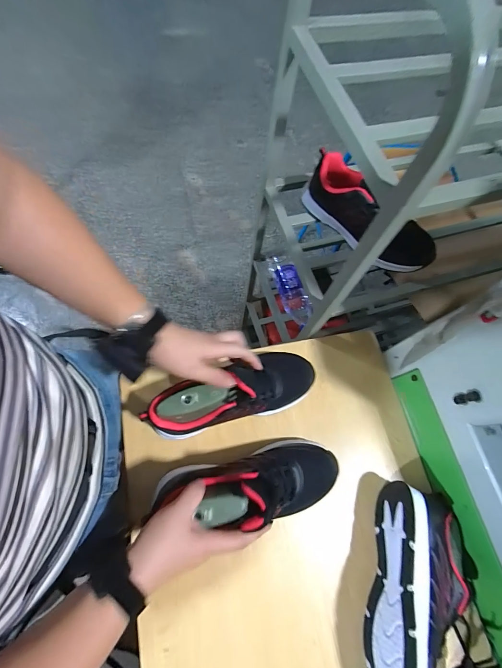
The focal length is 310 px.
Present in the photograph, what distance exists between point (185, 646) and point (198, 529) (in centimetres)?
21.0

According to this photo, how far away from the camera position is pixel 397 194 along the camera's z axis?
0.896 ft

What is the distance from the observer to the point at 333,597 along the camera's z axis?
44.4 centimetres

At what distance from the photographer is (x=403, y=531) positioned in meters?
0.416

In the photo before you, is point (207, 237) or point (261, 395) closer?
point (261, 395)

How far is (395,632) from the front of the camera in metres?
0.380

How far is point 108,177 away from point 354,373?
1.717 meters

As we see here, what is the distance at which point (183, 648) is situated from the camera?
16.12 inches

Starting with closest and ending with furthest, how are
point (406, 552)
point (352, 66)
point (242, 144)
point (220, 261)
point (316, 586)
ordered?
point (352, 66) < point (406, 552) < point (316, 586) < point (220, 261) < point (242, 144)

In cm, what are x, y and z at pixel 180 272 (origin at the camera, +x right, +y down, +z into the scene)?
(-33.4, -28.9, 145.2)

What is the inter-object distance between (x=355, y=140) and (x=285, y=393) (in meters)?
0.344

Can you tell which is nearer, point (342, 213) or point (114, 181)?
point (342, 213)

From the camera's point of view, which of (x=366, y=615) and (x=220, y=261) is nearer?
(x=366, y=615)

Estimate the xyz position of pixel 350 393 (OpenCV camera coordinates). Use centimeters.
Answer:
(17.4, 10.5, 54.0)

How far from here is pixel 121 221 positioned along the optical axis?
1.537 m

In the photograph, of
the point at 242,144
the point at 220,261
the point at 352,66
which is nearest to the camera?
the point at 352,66

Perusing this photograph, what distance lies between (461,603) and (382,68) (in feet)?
2.198

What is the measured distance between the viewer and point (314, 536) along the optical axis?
0.471 m

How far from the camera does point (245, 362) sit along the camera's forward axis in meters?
0.423

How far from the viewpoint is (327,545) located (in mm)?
465

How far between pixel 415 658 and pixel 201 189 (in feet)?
5.926

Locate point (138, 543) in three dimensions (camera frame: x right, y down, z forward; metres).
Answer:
(-0.115, 0.213, 0.313)

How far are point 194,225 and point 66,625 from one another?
1482 mm
